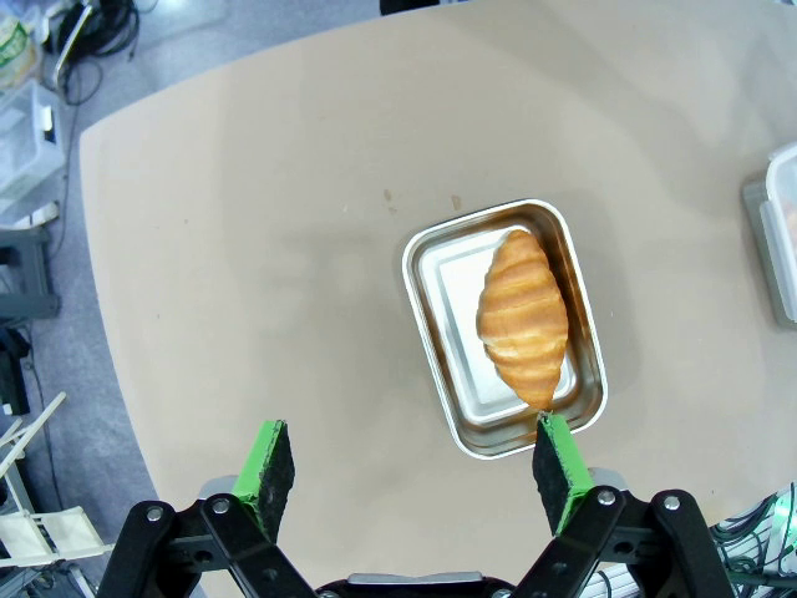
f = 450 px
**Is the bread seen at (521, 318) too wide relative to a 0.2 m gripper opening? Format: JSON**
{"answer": false}

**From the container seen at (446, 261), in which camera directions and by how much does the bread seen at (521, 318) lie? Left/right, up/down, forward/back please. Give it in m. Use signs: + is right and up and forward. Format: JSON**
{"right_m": 0.053, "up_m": -0.046, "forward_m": -0.038}

